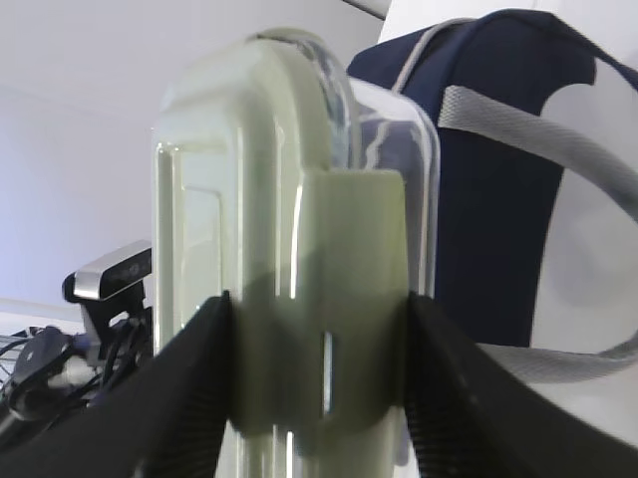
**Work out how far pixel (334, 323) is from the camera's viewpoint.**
In camera coordinates, pixel (334, 323) has a depth of 9.8 cm.

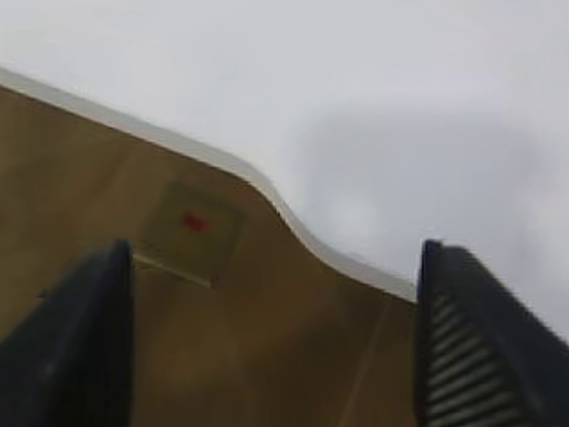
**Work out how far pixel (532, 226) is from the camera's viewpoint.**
In camera coordinates, pixel (532, 226) has a depth of 35.2 cm.

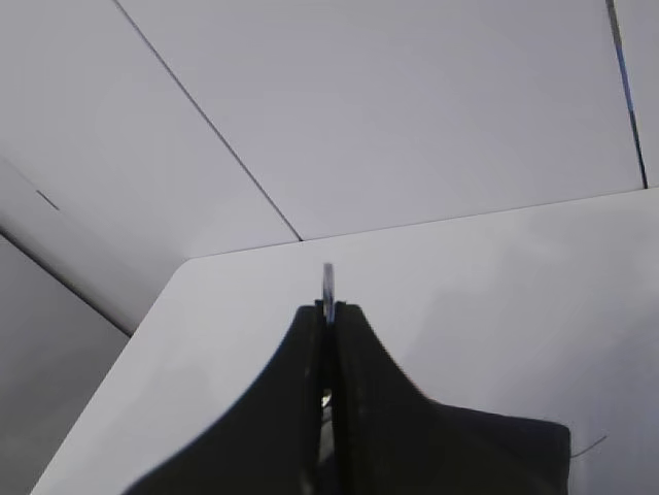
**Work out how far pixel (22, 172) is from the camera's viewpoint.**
In camera coordinates, pixel (22, 172) has a depth of 83.2 cm.

